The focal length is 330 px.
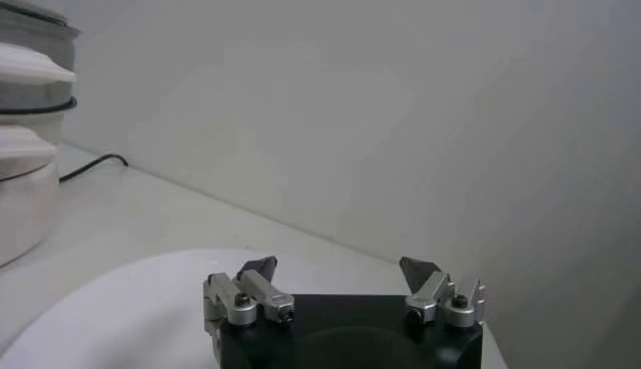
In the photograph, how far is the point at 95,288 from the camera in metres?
0.271

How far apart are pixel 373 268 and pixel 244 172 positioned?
271 mm

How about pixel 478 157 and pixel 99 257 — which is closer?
pixel 99 257

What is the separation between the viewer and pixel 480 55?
46.8 centimetres

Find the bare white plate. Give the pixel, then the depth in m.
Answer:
(120, 305), 0.274 m

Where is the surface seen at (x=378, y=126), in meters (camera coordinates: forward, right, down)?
(0.516, 0.085, -0.093)

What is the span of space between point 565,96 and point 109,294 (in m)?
0.591

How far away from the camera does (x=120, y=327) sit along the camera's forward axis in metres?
0.261

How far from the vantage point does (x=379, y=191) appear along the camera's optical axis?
536 mm

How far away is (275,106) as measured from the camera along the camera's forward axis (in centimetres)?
54.3

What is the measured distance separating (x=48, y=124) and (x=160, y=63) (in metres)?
0.333

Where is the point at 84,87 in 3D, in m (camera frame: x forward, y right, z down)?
(0.610, -0.450, -0.184)

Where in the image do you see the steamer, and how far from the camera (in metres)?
(25,150), 0.234 metres

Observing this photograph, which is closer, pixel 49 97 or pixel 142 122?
pixel 49 97

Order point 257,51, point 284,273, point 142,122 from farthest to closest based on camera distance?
point 142,122 → point 257,51 → point 284,273

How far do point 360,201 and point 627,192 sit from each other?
1.258 ft

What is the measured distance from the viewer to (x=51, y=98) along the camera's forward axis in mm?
282

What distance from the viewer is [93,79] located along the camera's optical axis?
0.604 metres

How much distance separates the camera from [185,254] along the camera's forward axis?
35.0 cm
